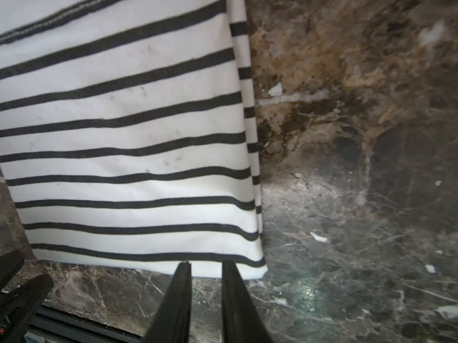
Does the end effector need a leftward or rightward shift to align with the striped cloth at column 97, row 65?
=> left
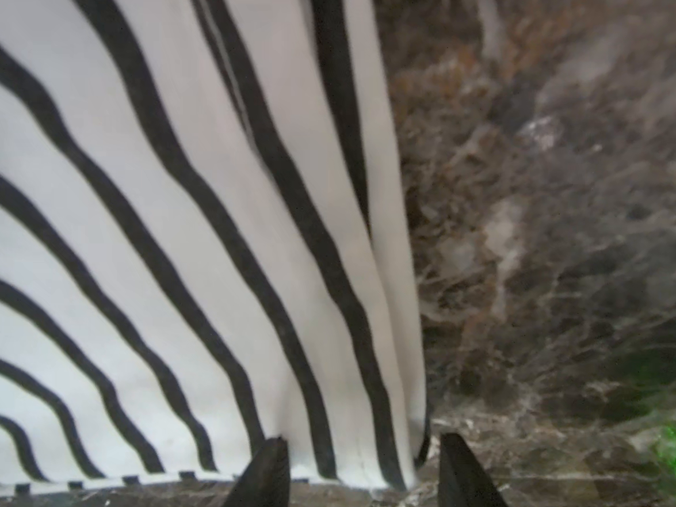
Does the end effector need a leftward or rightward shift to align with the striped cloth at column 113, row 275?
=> left
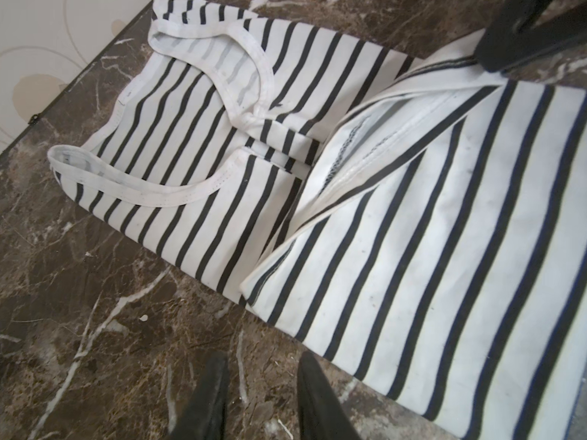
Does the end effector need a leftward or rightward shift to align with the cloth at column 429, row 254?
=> right
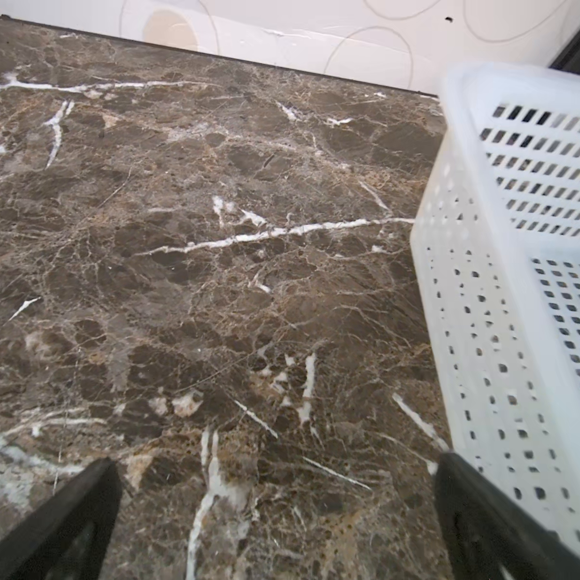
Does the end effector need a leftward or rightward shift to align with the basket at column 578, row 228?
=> right
